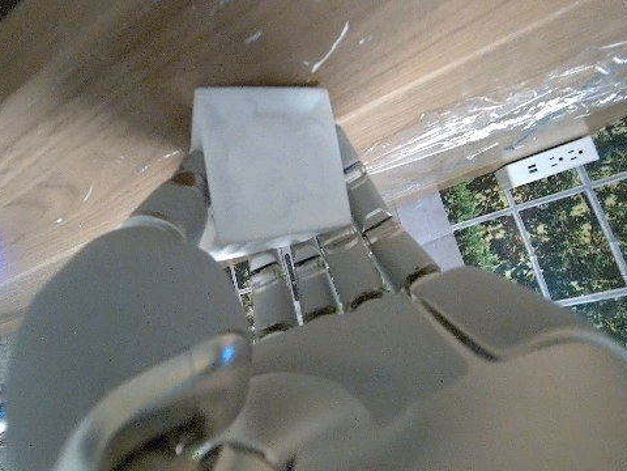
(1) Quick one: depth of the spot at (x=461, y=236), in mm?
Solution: 721 mm
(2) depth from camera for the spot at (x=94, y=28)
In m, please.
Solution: 0.069 m
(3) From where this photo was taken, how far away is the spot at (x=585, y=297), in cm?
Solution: 65.3 cm
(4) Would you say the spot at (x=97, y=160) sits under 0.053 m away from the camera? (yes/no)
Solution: No
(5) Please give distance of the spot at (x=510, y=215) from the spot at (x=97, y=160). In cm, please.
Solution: 78.3 cm
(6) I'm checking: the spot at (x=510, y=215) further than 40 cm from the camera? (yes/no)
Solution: Yes
